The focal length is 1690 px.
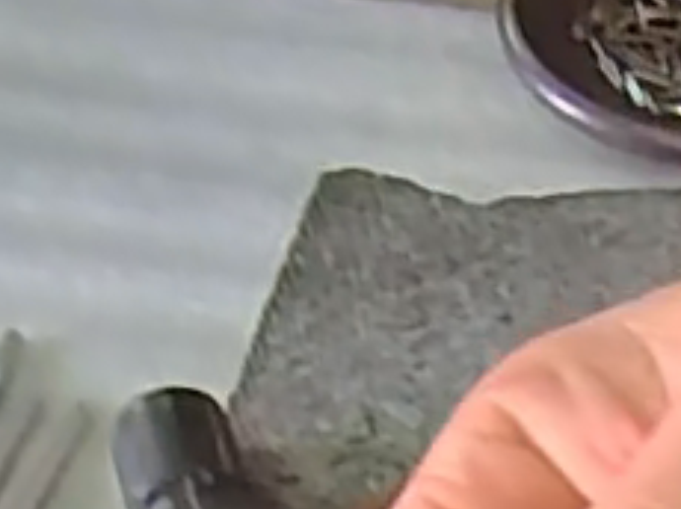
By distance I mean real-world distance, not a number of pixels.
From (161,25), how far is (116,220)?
0.231ft

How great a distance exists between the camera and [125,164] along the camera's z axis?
0.422 metres

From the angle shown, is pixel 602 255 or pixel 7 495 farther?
pixel 7 495

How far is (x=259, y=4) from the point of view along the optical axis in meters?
0.454

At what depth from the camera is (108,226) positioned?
0.405m

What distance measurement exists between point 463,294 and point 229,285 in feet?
0.323

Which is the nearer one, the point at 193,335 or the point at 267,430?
the point at 267,430

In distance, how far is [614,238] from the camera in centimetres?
30.6

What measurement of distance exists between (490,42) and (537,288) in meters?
0.145

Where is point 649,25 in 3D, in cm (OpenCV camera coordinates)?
(7.9, -5.9, 42.9)

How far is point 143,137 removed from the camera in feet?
1.407

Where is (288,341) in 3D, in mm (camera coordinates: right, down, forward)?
(-9, 15, 296)

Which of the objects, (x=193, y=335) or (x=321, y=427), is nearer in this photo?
(x=321, y=427)

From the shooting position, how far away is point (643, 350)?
18.7 centimetres

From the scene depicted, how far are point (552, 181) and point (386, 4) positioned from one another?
0.083 meters

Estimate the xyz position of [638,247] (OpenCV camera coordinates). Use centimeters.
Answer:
(5.4, -0.1, 30.3)

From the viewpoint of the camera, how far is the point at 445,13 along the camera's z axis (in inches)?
17.58

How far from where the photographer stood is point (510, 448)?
0.186 meters

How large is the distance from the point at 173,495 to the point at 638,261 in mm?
98

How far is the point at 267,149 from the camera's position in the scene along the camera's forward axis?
1.382ft

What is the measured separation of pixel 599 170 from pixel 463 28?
0.070 metres
